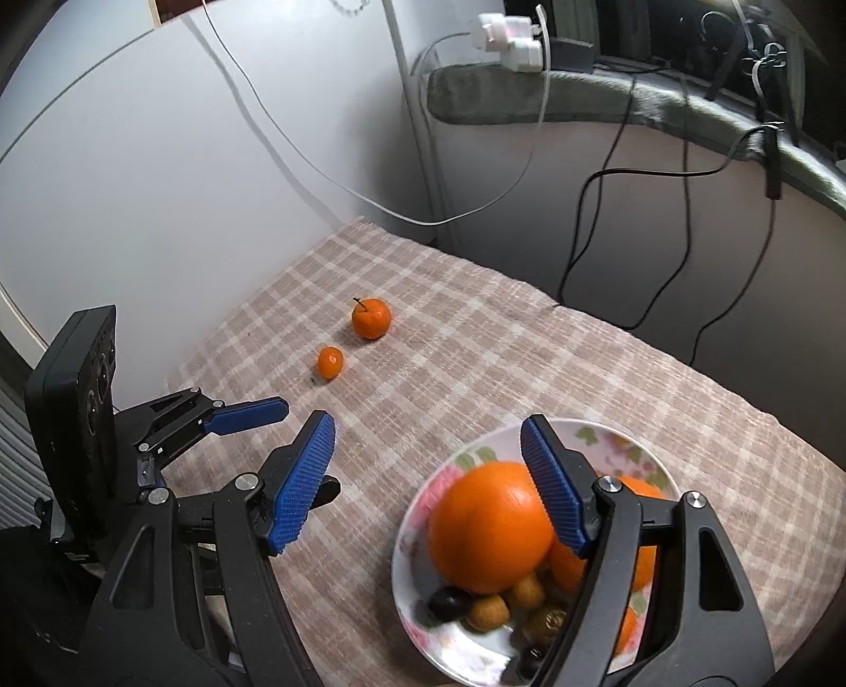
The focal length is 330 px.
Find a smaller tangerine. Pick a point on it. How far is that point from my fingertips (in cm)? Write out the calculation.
Where the fingertips would meet: pixel (427, 423), depth ≈ 12.9 cm
Smaller tangerine: pixel (330, 362), depth ≈ 27.6 cm
Ahead = object depth - fingertip depth = 27.6 - 12.9 = 14.7 cm
Right of the fingertips ≈ -8.3 cm
Down from the fingertips ≈ -1.1 cm
Total distance = sqrt(ahead^2 + right^2 + down^2) = sqrt(14.7^2 + (-8.3)^2 + (-1.1)^2) = 16.9 cm
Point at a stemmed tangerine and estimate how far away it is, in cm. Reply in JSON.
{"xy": [370, 318], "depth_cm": 28.8}
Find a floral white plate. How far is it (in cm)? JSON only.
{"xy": [614, 444], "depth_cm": 16.9}
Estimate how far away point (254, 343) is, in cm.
33.1
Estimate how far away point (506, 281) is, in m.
0.317
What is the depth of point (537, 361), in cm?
25.4
